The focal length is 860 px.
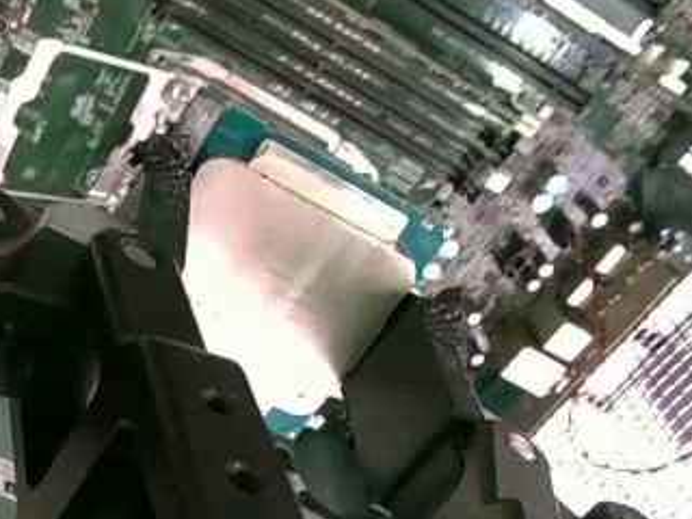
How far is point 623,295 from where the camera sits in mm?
370

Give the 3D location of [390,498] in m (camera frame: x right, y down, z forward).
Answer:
(0.007, 0.037, 0.133)

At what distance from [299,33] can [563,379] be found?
0.180 metres

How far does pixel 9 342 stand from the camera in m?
0.099

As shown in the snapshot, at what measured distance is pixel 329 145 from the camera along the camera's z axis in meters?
0.349

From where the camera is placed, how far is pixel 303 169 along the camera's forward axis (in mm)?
142

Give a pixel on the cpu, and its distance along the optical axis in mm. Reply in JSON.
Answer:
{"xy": [290, 299], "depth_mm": 150}

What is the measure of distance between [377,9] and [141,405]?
0.881 feet

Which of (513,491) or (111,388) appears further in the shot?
(513,491)

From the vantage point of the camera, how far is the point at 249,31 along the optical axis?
325mm

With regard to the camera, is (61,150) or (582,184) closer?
(61,150)

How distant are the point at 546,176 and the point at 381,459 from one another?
0.806 ft

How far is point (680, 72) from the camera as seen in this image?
0.284m

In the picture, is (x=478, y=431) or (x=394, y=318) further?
(x=394, y=318)

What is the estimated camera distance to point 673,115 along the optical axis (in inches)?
14.19

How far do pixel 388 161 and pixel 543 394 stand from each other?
0.121m

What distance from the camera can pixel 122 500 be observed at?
0.081 metres

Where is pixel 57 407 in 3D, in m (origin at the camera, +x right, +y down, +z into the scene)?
(-0.035, 0.018, 0.100)
